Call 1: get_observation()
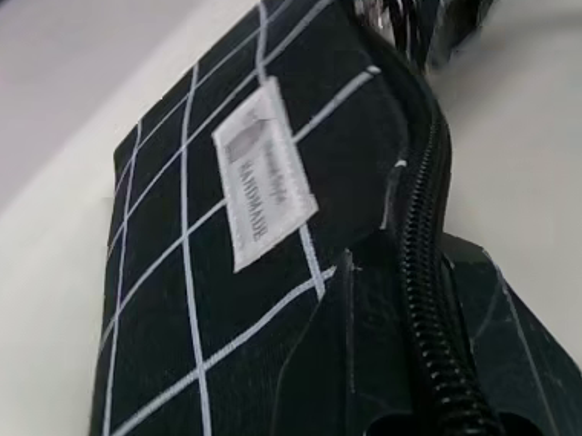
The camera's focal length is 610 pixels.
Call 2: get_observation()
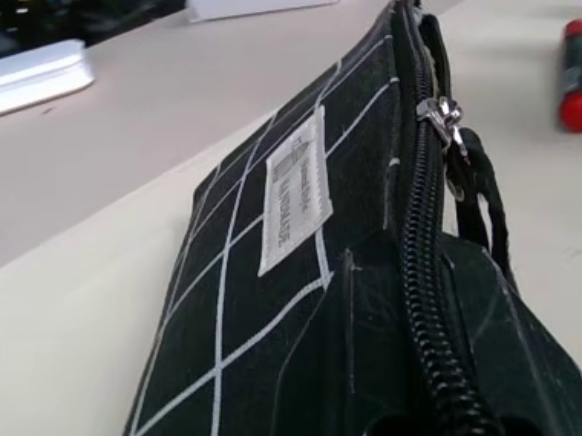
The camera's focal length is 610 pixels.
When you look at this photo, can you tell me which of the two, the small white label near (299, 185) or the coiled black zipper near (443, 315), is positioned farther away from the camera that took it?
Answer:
small white label
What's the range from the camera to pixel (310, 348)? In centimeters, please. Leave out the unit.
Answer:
7.1
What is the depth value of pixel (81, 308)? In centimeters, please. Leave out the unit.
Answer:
24.8
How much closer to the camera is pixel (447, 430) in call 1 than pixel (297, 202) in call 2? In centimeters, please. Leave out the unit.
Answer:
9.6
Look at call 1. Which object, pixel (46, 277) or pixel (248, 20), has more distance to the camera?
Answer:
pixel (46, 277)
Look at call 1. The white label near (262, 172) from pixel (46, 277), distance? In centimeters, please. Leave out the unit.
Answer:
13.4
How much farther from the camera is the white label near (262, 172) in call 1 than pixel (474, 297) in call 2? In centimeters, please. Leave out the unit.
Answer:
8.3
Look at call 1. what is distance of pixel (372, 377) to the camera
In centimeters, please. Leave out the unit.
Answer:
6.5
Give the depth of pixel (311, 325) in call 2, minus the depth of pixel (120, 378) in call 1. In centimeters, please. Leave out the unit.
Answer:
-7.7
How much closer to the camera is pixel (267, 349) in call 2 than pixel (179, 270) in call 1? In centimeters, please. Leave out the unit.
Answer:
3.4
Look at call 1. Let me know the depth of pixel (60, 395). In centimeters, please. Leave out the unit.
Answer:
19.3
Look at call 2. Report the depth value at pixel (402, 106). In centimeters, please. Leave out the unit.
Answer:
13.4
